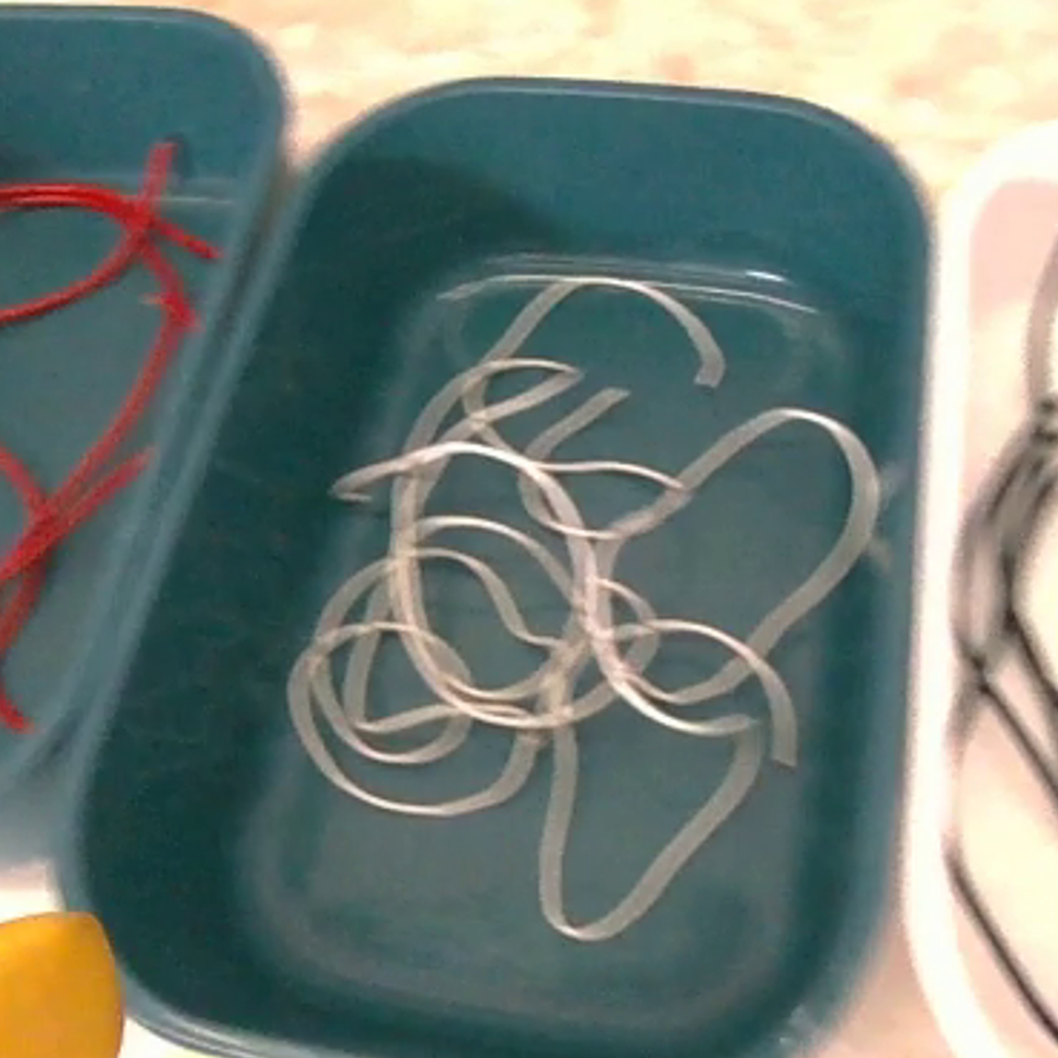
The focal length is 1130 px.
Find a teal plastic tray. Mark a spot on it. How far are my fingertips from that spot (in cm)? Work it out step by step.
Where the fingertips would meet: pixel (673, 971), depth ≈ 9.3 cm
Teal plastic tray: pixel (299, 927), depth ≈ 26.8 cm
Ahead = object depth - fingertip depth = 26.8 - 9.3 = 17.5 cm
Right of the fingertips ≈ -8.8 cm
Down from the fingertips ≈ 5.6 cm
Distance = √(ahead² + right² + down²) = √(17.5² + (-8.8)² + 5.6²) = 20.4 cm
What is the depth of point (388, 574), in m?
0.307
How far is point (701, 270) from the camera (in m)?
0.340
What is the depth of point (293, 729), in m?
0.288
